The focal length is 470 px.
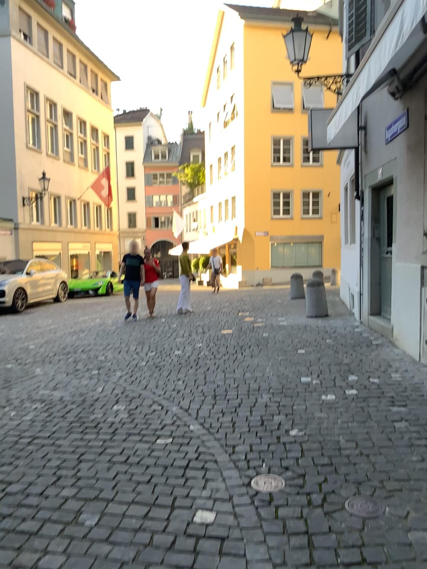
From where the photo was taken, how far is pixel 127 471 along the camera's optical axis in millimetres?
2686

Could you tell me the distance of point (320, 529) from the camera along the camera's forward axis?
2.12 meters

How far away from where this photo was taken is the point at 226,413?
11.9 feet

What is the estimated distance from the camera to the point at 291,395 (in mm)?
3965

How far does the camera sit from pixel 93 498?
2396 millimetres

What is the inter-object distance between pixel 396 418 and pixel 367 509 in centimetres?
122

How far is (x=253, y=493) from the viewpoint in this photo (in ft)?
8.04

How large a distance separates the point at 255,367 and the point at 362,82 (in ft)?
9.33

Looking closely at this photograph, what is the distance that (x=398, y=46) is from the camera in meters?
2.68

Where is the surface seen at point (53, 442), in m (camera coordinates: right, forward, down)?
(-1.04, 3.10, 1.07)

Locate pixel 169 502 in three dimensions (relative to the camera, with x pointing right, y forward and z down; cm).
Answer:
(-22, 237, 112)

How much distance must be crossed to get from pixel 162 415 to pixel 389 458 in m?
1.65

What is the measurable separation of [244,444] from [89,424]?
115cm

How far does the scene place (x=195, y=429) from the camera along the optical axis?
3.34 m

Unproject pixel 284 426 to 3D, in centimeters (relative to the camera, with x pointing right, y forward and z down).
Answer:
(50, 331, 104)

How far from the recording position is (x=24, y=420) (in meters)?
3.52
